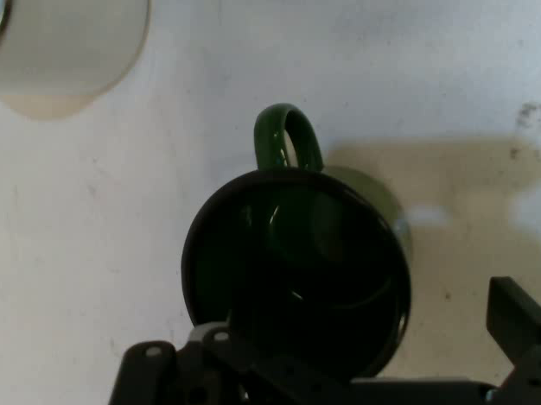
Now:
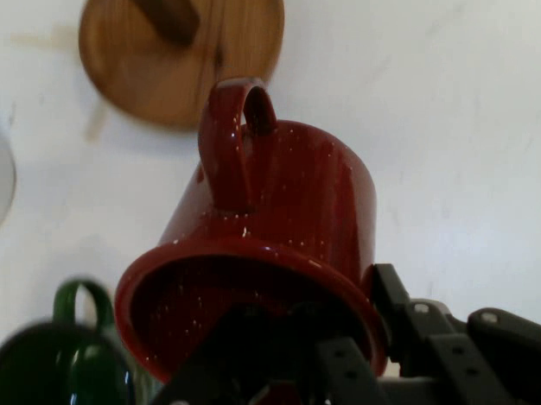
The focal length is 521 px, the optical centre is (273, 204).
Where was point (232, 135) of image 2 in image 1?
moved
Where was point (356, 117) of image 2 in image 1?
out of view
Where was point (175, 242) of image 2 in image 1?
moved
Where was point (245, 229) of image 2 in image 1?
moved
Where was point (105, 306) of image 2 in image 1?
[308, 134]
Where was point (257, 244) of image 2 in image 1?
moved
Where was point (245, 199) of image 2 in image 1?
moved
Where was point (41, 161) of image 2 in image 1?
out of view
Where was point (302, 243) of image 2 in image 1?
moved
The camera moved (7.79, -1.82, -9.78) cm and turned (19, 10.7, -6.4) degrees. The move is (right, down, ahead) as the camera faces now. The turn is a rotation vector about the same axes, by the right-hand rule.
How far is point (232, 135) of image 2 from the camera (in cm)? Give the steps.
Same point in image 1: it moved, so can't triangulate
Estimated depth ≈ 12.8 cm
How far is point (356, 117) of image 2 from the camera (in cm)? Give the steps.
Same point in image 1: out of view, so can't triangulate
Estimated depth ≈ 35.1 cm
